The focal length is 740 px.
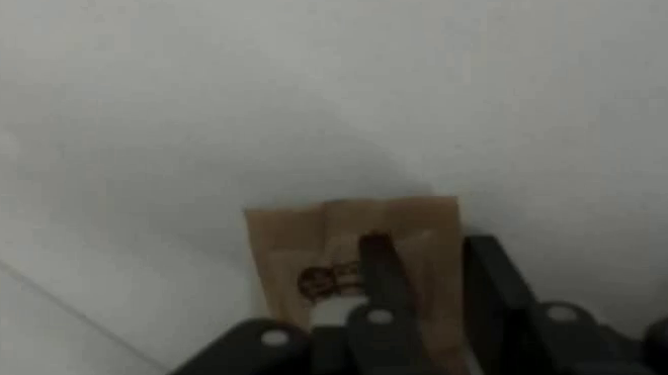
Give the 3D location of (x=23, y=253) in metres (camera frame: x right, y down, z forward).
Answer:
(-0.077, 0.016, 0.180)

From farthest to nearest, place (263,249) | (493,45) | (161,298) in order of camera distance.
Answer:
(161,298)
(263,249)
(493,45)

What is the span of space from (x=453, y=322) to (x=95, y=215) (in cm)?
8.7

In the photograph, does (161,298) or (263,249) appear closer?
(263,249)

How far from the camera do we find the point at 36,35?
15.0cm

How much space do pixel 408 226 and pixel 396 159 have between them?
0.015m

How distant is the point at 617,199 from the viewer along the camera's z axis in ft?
0.521

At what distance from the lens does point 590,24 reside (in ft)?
0.456

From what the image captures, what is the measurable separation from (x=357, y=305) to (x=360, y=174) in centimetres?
3.5

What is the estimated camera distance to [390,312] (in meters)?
0.131

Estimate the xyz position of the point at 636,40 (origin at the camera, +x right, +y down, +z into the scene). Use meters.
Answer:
(0.055, -0.027, 0.140)

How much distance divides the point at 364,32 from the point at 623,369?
7.5 cm

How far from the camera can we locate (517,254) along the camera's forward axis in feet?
0.554

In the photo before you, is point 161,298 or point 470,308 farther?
point 161,298

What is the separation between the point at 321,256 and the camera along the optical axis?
16.2cm

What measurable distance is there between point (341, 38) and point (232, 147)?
0.114 ft

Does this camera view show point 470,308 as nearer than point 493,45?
No

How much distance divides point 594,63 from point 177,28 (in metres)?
0.080

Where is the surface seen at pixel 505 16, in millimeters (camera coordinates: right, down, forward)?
(32, -32, 139)

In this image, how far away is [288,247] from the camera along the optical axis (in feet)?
0.534

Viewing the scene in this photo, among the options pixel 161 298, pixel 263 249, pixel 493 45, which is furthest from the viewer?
pixel 161 298

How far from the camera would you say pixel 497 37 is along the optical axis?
142mm

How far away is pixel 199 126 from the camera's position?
0.519 feet
